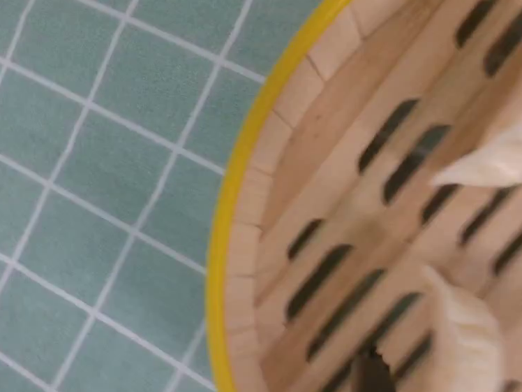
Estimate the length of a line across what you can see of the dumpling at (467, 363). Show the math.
True size ≈ 2.3 cm
Edge pixels: (431, 360), (504, 368)
Size in pixels = √((504 − 431)² + (368 − 360)²) = 73 px
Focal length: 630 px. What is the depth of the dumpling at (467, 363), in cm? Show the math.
Distance = focal length × true size / size in pixels = 630 × 2.3 / 73 = 19.8 cm
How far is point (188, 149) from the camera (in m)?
0.28
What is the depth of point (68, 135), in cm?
29.8
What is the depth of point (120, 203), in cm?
28.7
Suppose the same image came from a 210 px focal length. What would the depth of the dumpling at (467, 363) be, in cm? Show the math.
Distance = focal length × true size / size in pixels = 210 × 2.3 / 73 = 6.6 cm
